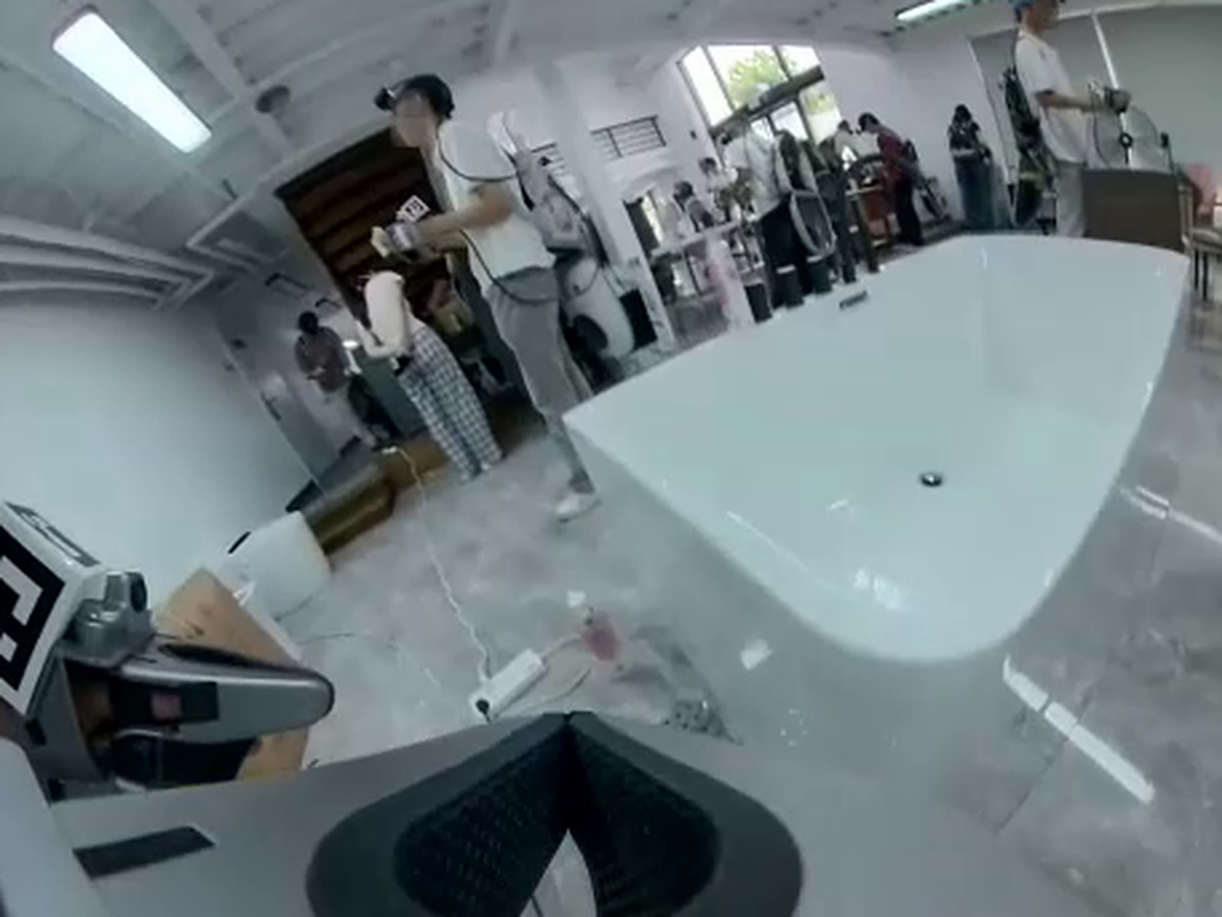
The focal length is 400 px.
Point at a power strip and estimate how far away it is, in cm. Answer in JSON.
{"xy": [512, 683], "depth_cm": 98.1}
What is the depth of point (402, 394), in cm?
295.4
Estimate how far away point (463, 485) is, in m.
2.435
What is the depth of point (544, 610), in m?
1.199
